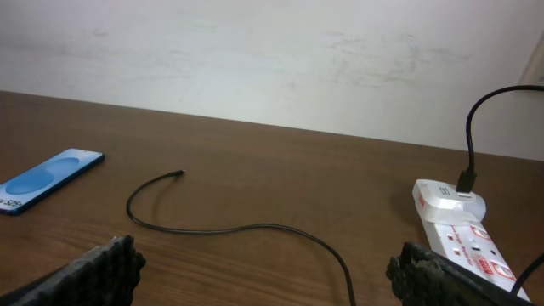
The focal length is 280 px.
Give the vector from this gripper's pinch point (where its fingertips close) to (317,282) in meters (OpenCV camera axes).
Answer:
(0.050, 0.100, 0.189)

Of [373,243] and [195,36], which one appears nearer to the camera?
[373,243]

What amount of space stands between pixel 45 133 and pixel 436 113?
0.80m

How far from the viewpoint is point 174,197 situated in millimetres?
394

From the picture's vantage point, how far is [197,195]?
1.321 feet

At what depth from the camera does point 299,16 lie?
0.53 m

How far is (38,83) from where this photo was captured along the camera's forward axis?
2.418 ft

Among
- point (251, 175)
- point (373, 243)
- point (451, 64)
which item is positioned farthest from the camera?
point (451, 64)

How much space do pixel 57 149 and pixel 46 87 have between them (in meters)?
0.36

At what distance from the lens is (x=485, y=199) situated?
1.406ft

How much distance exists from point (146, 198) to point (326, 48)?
1.396 ft

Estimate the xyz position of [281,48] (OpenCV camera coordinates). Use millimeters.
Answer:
(25, -213, 564)

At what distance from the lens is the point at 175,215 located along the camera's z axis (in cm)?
36.2

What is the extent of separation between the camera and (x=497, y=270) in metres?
0.28

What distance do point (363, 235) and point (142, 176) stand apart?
0.34m

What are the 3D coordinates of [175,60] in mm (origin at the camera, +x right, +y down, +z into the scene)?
(-214, -208, 626)

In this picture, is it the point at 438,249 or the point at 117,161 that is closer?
the point at 438,249

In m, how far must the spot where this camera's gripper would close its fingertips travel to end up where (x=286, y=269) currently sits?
0.22

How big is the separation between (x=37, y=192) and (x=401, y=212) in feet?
1.66

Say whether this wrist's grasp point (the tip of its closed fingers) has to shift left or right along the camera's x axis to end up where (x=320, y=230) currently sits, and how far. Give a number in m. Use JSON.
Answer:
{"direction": "right", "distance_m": 0.064}

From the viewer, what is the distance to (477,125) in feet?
1.80

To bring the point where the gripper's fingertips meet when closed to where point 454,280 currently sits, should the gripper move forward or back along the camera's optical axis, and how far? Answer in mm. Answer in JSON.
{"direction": "back", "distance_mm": 28}

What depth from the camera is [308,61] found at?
0.56 meters

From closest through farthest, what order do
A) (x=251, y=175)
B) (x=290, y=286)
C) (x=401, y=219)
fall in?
(x=290, y=286)
(x=401, y=219)
(x=251, y=175)

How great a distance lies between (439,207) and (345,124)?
31.4 cm

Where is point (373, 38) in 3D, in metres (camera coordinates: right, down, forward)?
(0.197, -0.215, 0.521)

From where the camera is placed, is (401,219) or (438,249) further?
(401,219)
